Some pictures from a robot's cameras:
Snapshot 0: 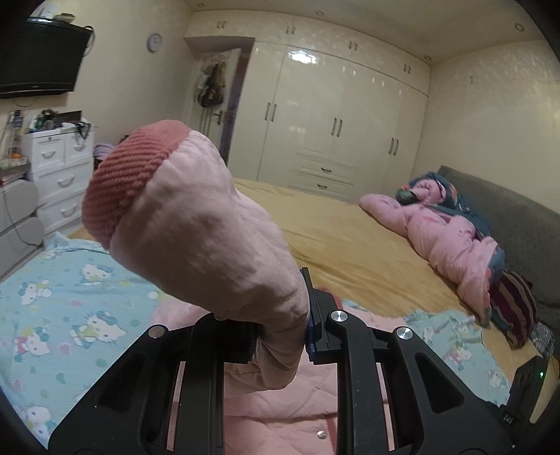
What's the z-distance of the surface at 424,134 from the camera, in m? 2.21 metres.
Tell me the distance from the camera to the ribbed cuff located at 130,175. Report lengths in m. 0.05 metres.
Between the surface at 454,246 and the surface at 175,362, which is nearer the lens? The surface at 175,362.
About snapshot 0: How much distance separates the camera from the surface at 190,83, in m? 2.54 metres.
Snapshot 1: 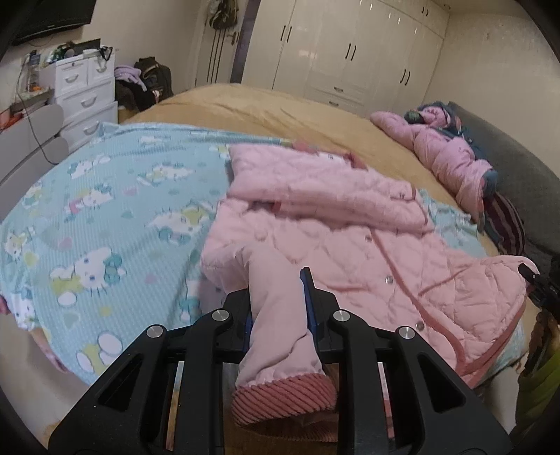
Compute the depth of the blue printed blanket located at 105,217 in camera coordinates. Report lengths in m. 0.28 metres.
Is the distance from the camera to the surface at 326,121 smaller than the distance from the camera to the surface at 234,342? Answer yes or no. No.
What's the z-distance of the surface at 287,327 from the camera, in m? 0.07 metres.
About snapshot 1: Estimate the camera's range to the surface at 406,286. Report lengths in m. 0.30 metres.
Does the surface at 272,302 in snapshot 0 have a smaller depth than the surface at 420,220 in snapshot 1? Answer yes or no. Yes.
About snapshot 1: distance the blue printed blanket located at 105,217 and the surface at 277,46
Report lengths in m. 2.64 metres.
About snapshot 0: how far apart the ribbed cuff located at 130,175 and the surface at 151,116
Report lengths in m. 2.78 metres.
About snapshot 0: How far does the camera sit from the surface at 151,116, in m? 2.02 metres.
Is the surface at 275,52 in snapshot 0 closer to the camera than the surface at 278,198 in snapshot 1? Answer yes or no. No.
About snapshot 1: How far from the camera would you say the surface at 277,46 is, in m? 1.90 metres.
